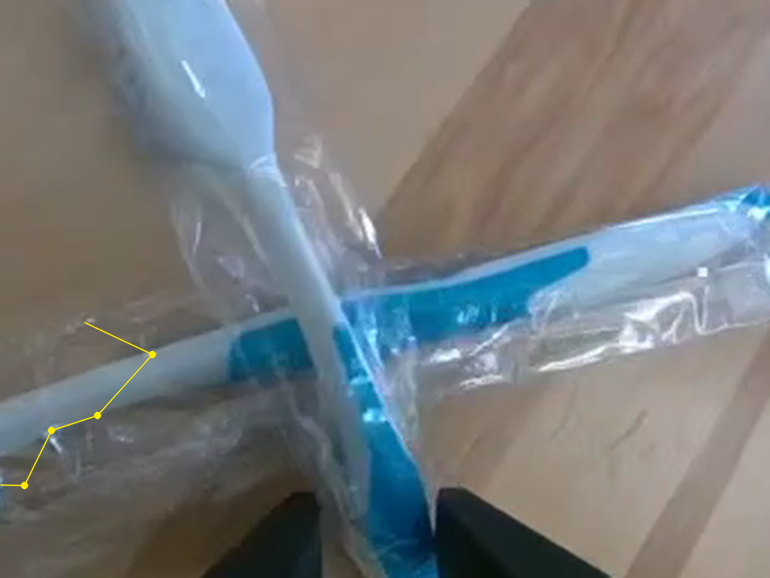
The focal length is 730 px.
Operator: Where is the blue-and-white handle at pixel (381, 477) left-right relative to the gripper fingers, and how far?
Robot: Maybe 0.001m left.
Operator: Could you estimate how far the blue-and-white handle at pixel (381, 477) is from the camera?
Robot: Its depth is about 0.105m.
